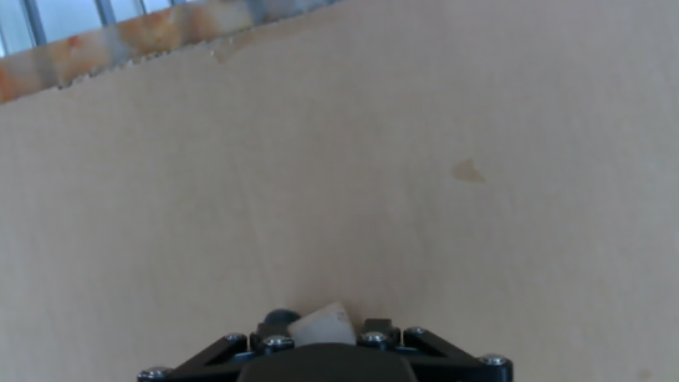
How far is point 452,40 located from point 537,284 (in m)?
0.133

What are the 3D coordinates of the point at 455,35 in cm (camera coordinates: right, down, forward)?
(6.1, -8.2, 29.6)

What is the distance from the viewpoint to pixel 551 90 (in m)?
0.293

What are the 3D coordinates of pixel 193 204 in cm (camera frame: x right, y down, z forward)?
(-7.7, 0.7, 29.3)

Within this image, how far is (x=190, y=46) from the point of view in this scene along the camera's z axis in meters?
0.299

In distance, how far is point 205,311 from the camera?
290mm

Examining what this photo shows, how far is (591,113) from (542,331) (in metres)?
0.114

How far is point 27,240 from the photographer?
0.962 feet

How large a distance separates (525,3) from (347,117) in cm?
11.0

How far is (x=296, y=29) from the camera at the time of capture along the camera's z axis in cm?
29.8

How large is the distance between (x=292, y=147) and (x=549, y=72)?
13.8 centimetres

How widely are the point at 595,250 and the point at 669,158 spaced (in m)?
0.061

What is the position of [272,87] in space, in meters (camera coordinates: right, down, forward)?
(-0.035, -0.055, 0.296)

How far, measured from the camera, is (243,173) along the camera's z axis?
11.55 inches

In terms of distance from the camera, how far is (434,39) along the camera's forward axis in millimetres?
296

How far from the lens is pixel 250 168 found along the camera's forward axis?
0.294 meters

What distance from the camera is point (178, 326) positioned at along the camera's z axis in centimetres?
29.0

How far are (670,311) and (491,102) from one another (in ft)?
0.453
